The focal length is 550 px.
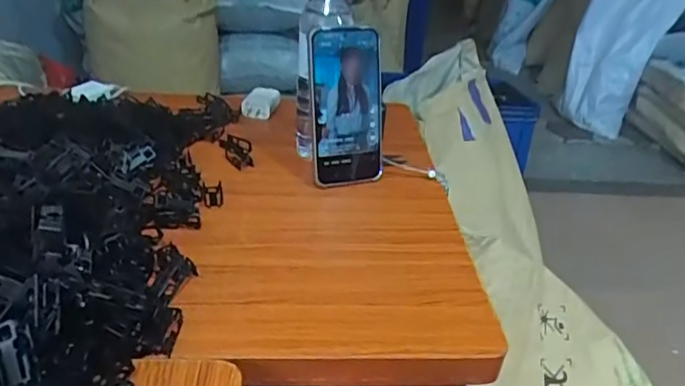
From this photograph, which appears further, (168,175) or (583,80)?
(583,80)

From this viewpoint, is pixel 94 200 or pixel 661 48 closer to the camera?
pixel 94 200

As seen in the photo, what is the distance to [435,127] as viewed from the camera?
3.293 feet

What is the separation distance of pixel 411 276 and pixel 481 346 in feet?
0.302

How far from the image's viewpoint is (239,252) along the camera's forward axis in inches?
19.48

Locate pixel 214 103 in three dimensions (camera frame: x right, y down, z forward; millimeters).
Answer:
(-174, -120, 737)

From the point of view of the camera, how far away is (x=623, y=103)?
217.2cm

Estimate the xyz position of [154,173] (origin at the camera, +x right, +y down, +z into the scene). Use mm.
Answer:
(-201, -20, 584)

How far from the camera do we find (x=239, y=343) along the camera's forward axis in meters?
0.405

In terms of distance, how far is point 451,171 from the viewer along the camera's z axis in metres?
1.195

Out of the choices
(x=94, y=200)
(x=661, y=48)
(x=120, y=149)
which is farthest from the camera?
(x=661, y=48)

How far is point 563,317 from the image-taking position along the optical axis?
77.1cm

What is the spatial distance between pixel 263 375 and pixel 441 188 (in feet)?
1.005

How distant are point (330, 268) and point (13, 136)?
35.9 centimetres

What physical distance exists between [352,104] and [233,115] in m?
0.228

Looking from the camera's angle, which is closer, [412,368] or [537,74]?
[412,368]

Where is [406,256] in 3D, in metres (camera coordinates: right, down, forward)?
(0.059, 0.059, 0.506)

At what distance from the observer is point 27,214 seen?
16.86 inches

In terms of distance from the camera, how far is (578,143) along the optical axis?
2.257m

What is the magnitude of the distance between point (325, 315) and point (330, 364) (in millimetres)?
42

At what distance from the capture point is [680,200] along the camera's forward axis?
1764mm

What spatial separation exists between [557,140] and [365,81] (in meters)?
1.851

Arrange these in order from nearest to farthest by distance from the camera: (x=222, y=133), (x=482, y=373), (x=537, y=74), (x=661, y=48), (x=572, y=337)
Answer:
(x=482, y=373) < (x=222, y=133) < (x=572, y=337) < (x=661, y=48) < (x=537, y=74)
